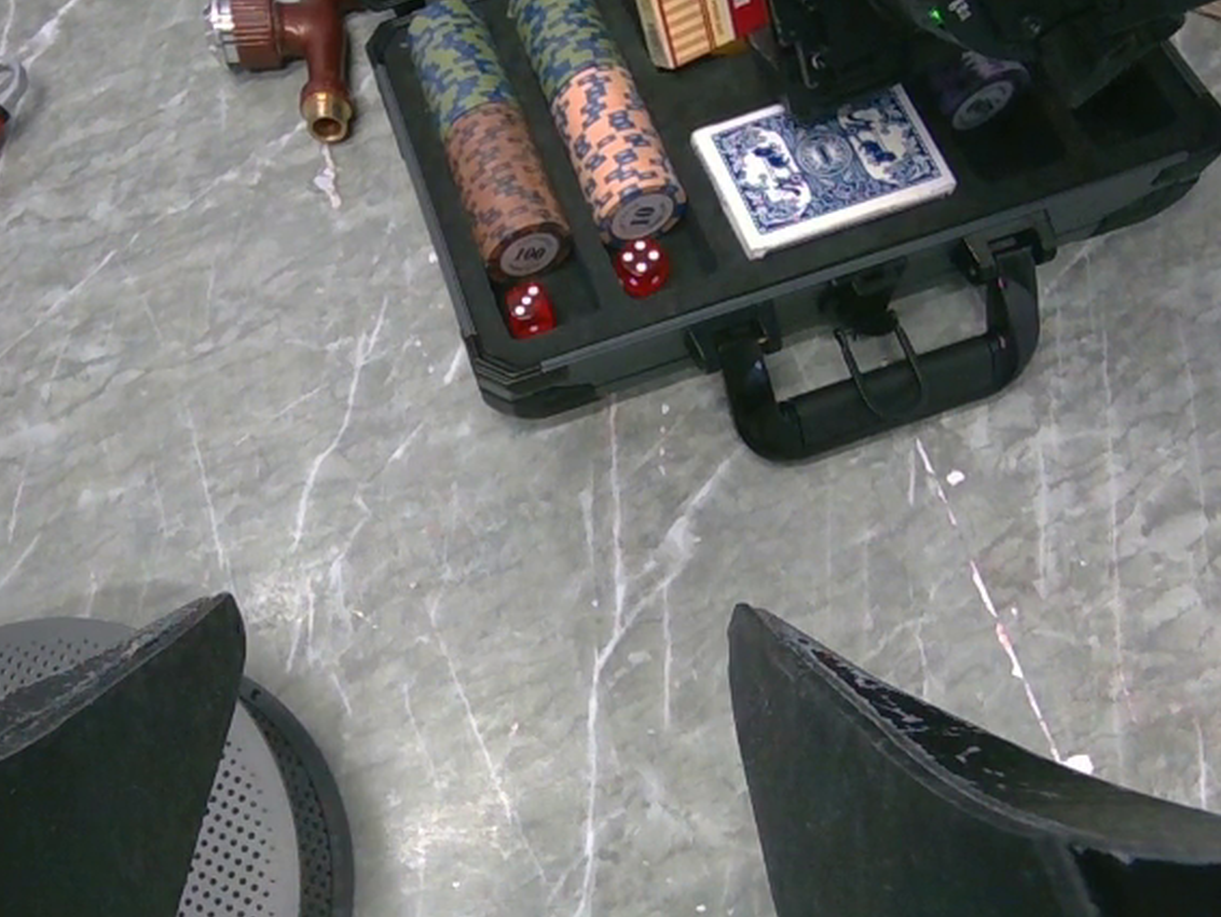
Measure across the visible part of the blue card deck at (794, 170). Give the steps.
Physical span ~ 9.1 cm
Endpoints: (720, 196), (925, 127)
Apparent span = sqrt((925 - 720)**2 + (196 - 127)**2) = 216 px
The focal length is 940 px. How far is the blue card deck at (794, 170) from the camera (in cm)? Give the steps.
Distance = focal length * physical span / apparent span = 940 * 9.1 / 216 = 39.6 cm
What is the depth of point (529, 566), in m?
0.406
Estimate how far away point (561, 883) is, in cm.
36.3
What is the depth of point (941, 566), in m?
0.388
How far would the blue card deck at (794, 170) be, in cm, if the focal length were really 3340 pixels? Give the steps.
Distance = focal length * physical span / apparent span = 3340 * 9.1 / 216 = 140.7 cm
